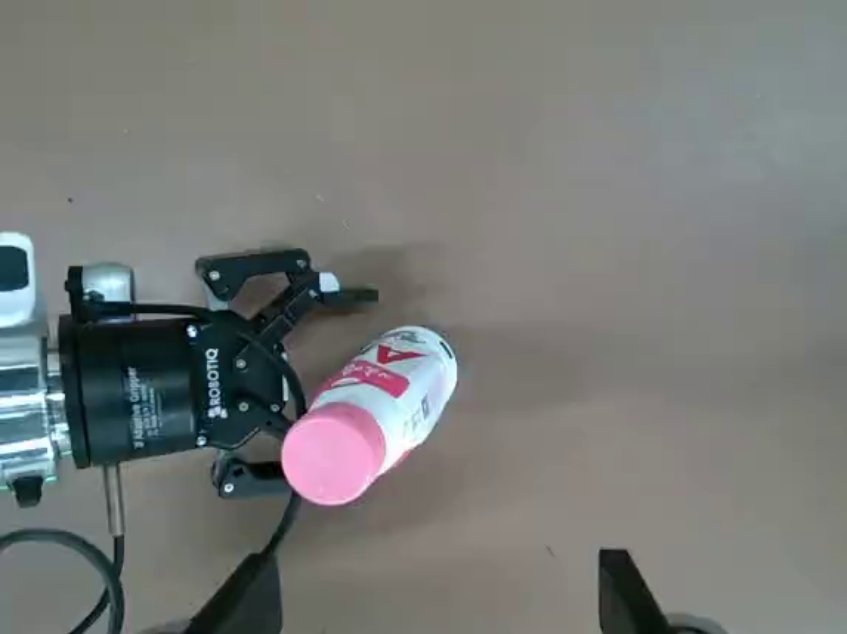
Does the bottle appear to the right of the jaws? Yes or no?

no

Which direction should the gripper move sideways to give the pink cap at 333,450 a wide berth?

right

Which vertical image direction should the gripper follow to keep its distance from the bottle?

down

